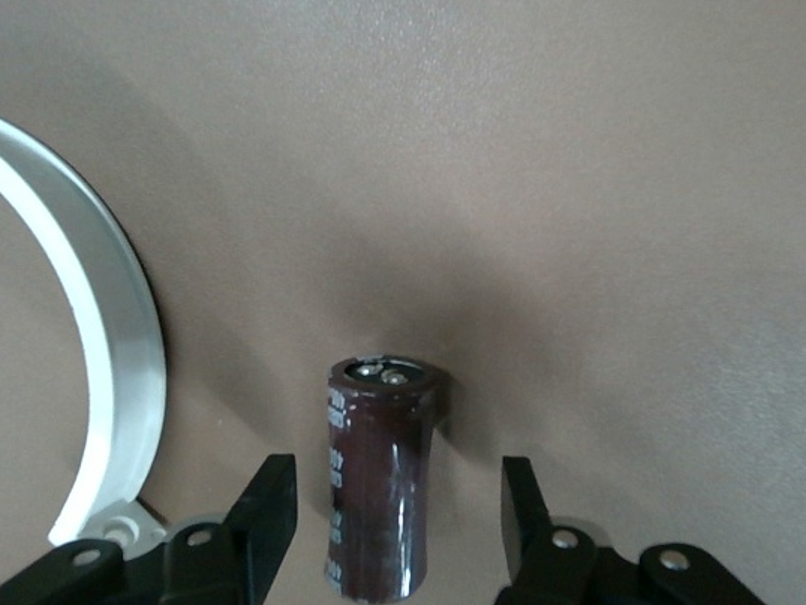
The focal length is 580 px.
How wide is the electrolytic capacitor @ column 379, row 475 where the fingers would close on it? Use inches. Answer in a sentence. Side to side, the width of the electrolytic capacitor @ column 379, row 475 is about 1in.
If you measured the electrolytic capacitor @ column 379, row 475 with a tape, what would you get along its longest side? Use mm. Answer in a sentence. Based on the photo, the length of the electrolytic capacitor @ column 379, row 475 is estimated at 66mm.
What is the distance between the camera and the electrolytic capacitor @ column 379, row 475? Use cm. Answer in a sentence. Seen from the camera, the electrolytic capacitor @ column 379, row 475 lies at a depth of 15cm.
